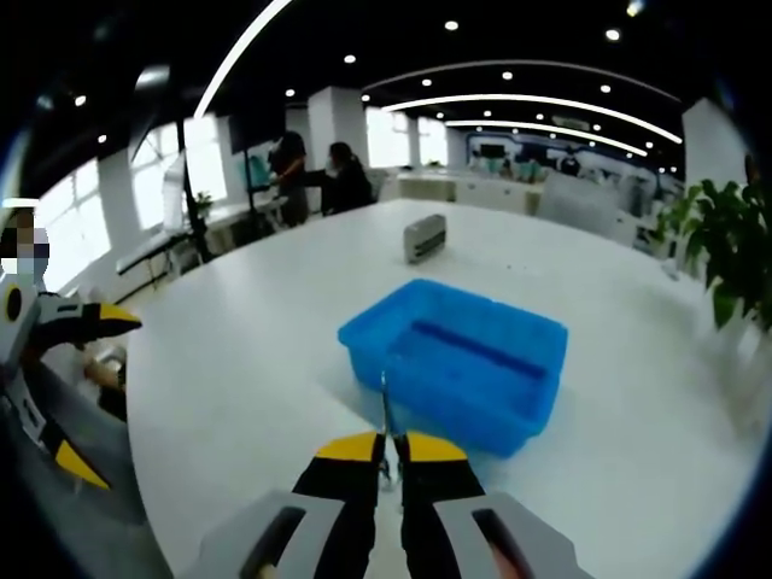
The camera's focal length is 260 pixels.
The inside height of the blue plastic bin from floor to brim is 5.0 centimeters.
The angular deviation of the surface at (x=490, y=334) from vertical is 7 deg.
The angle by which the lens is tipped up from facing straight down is 62 deg.
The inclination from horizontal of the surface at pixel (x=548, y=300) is 0 deg.
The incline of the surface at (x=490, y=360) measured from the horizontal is 7 deg.
